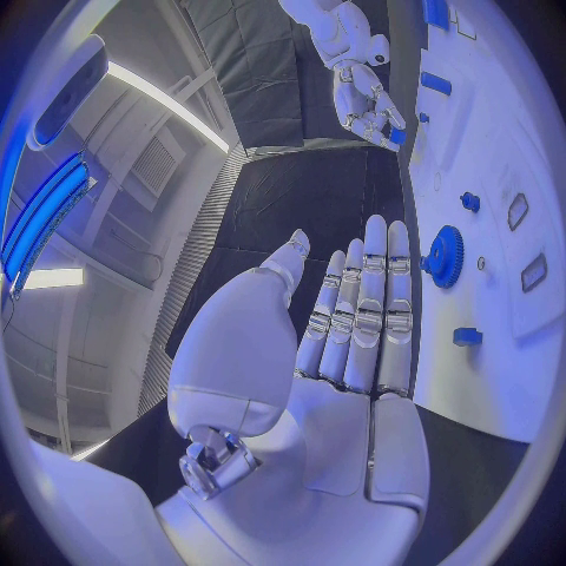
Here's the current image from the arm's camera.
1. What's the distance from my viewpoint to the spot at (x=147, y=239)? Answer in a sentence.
From where the picture was taken, the spot at (x=147, y=239) is about 4.8 feet away.
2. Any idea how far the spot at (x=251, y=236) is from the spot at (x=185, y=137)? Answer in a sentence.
Measured point to point, the spot at (x=251, y=236) and the spot at (x=185, y=137) are 6.6 feet apart.
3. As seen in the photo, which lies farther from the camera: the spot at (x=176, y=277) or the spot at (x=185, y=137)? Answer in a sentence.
Comparing the spot at (x=185, y=137) and the spot at (x=176, y=277), the more distant object is the spot at (x=185, y=137).
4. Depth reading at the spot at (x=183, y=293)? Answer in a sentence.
From the viewpoint of this photo, the spot at (x=183, y=293) is 4.1 feet away.
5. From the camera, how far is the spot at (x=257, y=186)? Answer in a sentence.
The spot at (x=257, y=186) appears at a camera distance of 3.8 feet.
